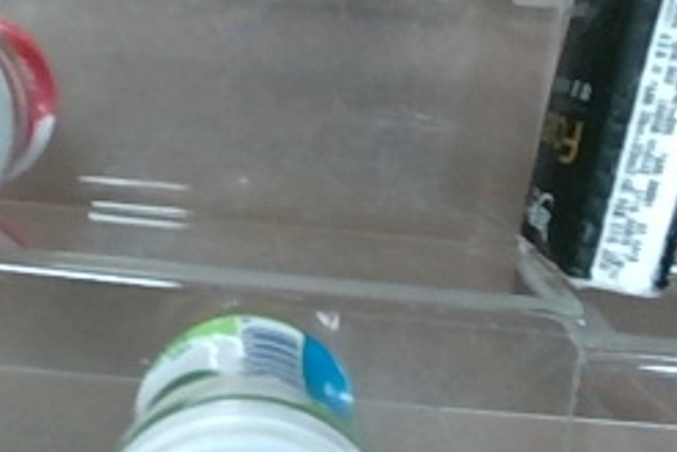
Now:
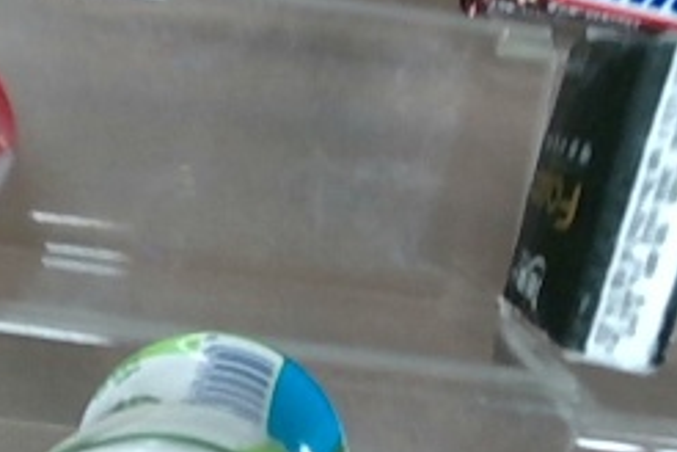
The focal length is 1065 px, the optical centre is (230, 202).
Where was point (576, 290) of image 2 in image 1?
[580, 221]
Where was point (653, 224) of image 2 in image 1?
[651, 155]
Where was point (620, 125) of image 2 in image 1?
[616, 62]
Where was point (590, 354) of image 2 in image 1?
[595, 279]
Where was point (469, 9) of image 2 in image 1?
out of view
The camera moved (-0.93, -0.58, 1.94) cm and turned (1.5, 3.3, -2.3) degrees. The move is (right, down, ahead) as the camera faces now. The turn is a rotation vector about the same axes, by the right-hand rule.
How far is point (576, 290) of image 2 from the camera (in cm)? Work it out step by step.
Same point in image 1: (580, 221)
Lens distortion: small
Corrected for the turn = (580, 221) rotated by (-1.5, -3.3, 2.3) degrees = (512, 261)
Disparity in x = 512 − 576 = -64 px
Pixels from centre = 512 − 230 = 282 px
Depth = (focal length × move right − pixels from centre × move ahead) ÷ disparity = (1065 × (-0.93) − 282 × 1.94) ÷ (-64) = (-990.45 − 547.08) ÷ (-64) = -1537.53 ÷ (-64) = 24.0 cm
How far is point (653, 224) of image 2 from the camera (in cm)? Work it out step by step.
Same point in image 1: (651, 155)
Lens distortion: small
Corrected for the turn = (651, 155) rotated by (-1.5, -3.3, 2.3) degrees = (582, 199)
Disparity in x = 582 − 653 = -71 px
Pixels from centre = 582 − 230 = 352 px
Depth = (focal length × move right − pixels from centre × move ahead) ÷ disparity = (1065 × (-0.93) − 352 × 1.94) ÷ (-71) = (-990.45 − 682.88) ÷ (-71) = -1673.33 ÷ (-71) = 23.6 cm
